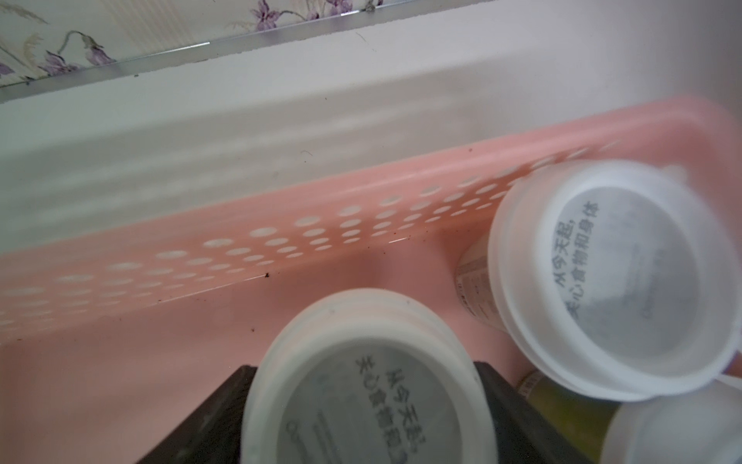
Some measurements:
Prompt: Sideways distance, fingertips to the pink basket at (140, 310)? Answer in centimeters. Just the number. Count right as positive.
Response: -12.3

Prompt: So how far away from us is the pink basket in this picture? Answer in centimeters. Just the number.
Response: 14.1

